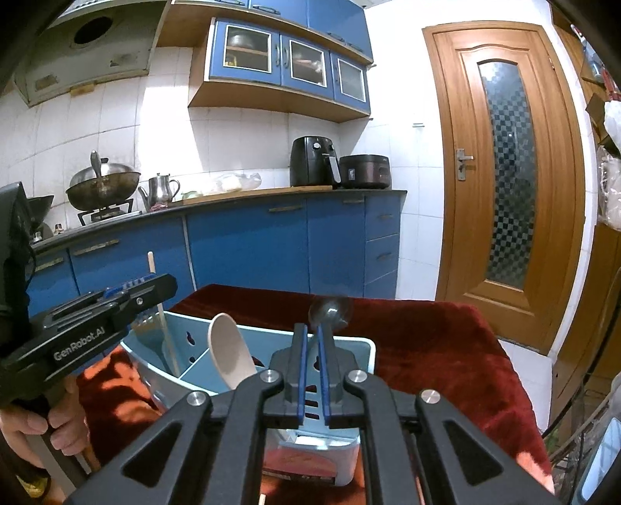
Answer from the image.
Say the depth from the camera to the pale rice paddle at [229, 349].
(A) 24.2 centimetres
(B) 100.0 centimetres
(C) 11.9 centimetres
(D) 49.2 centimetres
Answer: C
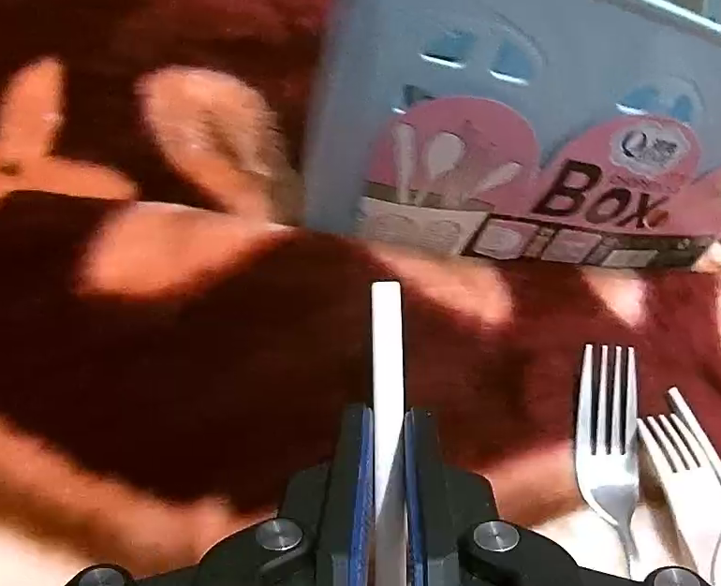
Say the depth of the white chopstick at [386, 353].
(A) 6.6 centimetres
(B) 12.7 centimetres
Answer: B
